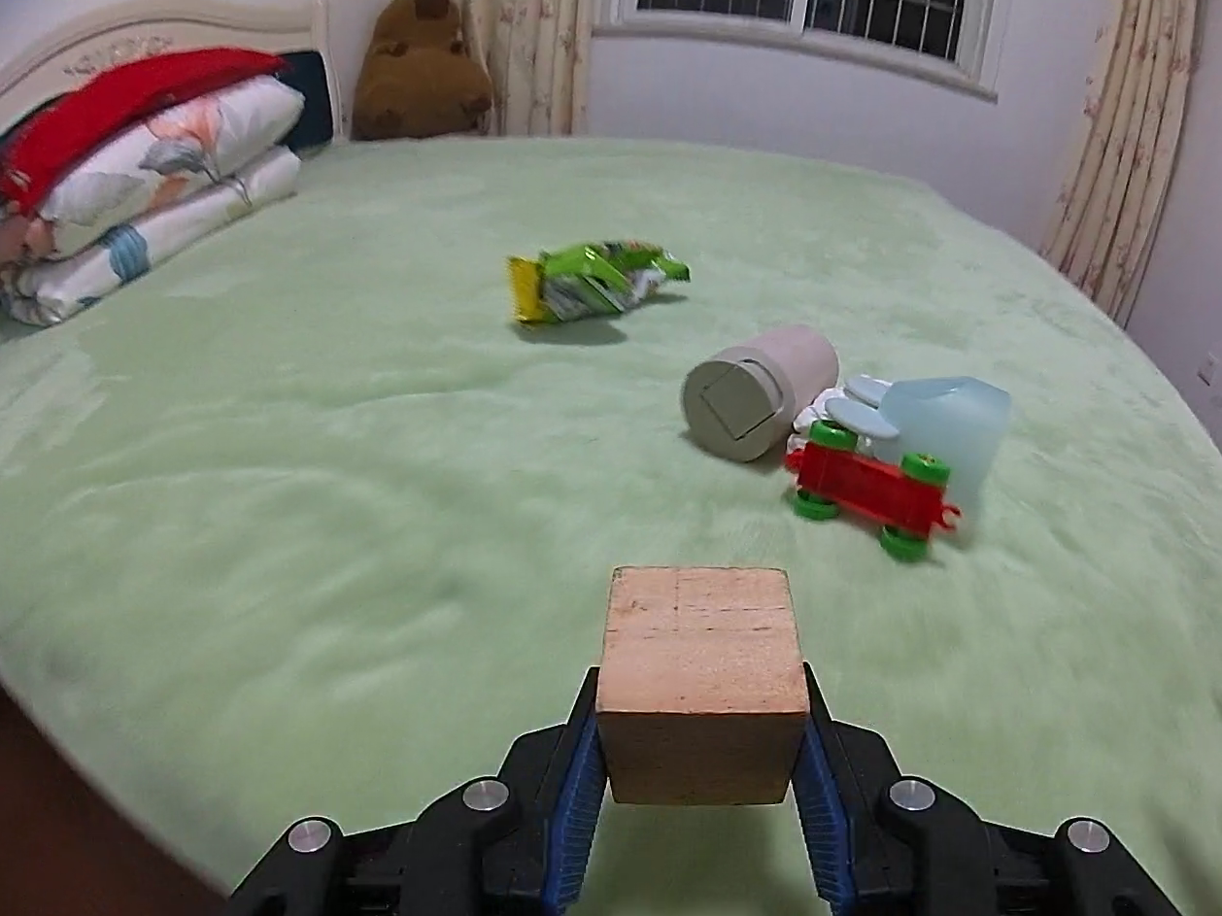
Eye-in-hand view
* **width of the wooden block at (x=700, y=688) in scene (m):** 0.034
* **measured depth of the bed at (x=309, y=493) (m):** 0.216
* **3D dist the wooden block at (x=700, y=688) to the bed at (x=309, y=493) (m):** 0.213
